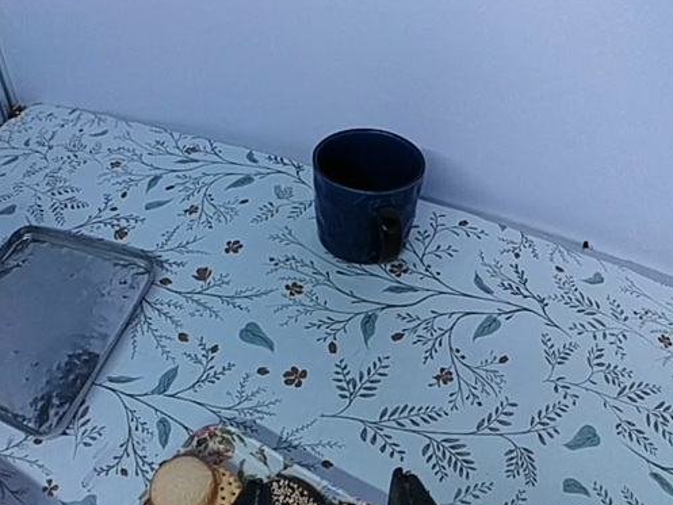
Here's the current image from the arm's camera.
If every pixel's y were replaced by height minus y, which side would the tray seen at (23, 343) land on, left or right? left
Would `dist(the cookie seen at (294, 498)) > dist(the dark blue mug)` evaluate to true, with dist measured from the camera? no
